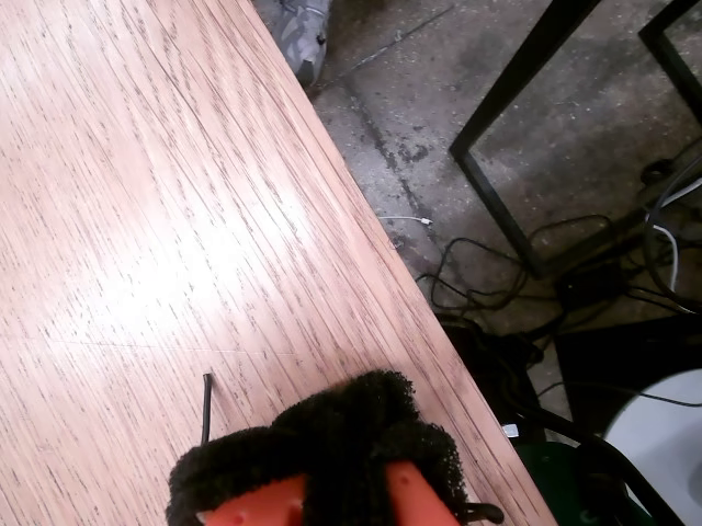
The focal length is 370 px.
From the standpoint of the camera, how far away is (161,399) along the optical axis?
81mm

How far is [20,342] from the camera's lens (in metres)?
0.082

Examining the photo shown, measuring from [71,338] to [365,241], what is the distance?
0.221ft

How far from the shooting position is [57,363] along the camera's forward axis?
8.2 centimetres

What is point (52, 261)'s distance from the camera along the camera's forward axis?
0.082 m

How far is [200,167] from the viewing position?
0.265 ft

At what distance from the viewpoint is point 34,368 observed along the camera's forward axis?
82mm

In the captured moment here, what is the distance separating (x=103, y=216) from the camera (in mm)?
81

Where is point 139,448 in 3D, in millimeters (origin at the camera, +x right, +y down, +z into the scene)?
(-39, 41, 82)

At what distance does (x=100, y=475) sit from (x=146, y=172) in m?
0.068

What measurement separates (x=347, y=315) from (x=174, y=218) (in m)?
0.042

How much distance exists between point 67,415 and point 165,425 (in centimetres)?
2.2

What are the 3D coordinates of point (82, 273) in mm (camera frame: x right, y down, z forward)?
(-52, 2, 81)

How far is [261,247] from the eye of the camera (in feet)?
0.263

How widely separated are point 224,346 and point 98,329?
0.028 metres

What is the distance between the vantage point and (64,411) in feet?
0.268

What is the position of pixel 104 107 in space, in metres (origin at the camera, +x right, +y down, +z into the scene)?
(-0.047, -0.033, 0.081)
